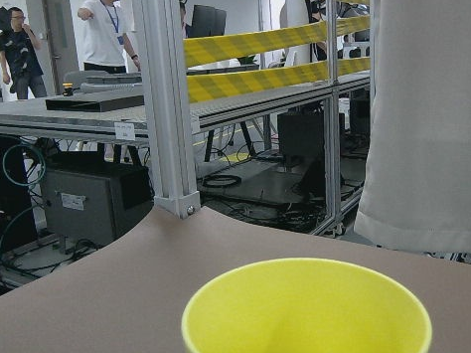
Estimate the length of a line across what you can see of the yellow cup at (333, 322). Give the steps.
Actual size ~ 8.1 cm
Opposite edges: (182, 322), (429, 322)
Size in the image = 429 - 182 = 247 px
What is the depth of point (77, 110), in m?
1.653
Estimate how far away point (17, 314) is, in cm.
32.2
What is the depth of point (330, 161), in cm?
244.5
